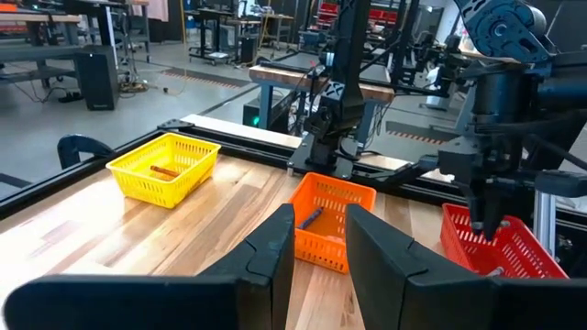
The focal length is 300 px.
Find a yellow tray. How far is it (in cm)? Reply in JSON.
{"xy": [184, 155], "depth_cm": 56.0}
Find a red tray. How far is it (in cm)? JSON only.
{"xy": [515, 252], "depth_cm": 41.4}
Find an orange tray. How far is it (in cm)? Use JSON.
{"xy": [325, 192], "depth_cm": 48.8}
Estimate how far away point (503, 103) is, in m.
0.328
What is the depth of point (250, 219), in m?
0.456
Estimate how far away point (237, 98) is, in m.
3.899
